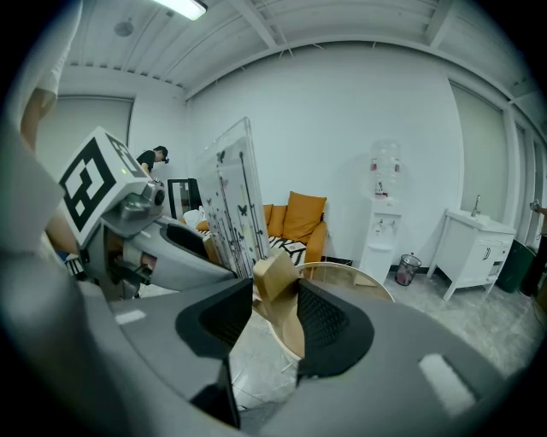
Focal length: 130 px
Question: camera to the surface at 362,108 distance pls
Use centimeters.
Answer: About 87.3 cm

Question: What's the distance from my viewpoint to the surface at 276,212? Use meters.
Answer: About 1.361 m

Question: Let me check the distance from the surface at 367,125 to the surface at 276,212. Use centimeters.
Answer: About 125.8 cm

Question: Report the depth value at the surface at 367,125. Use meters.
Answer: About 0.900 m

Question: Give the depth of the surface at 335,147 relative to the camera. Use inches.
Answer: About 43.0 in

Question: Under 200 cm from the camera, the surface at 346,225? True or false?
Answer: True

